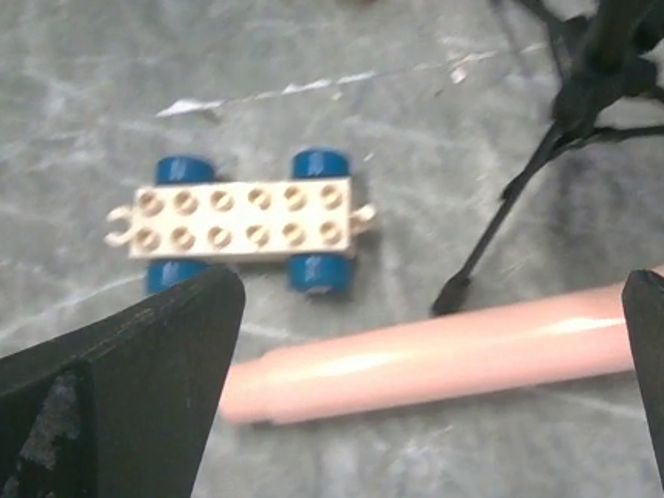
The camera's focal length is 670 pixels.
In camera coordinates, the pink microphone at pixel column 482, row 350 has a depth of 265 millimeters.
The scene depth at the surface at column 379, row 113 is 328 millimeters.
Measured from the camera, the surface at column 402, row 53 is 332 millimeters away.
